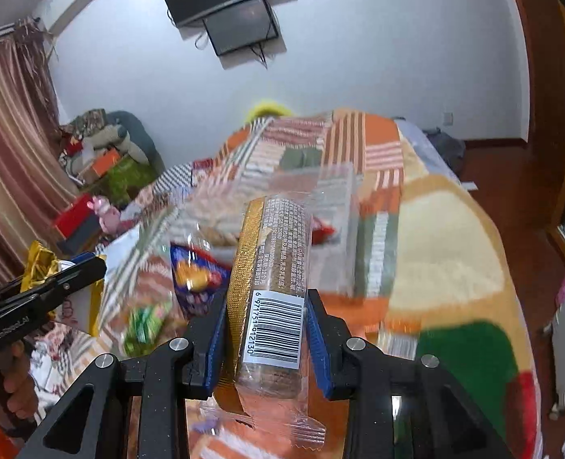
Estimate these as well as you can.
Question: Need depth of the spot at <405, 277> from the camera. In cm, please.
Answer: 25.3

Question: Tell me which of the spot at <174, 222> and the spot at <154, 198> is more distant from the lens.
Answer: spot at <154, 198>

Question: Find the depth of the spot at <205, 426>. In cm, please.
Answer: 16.1

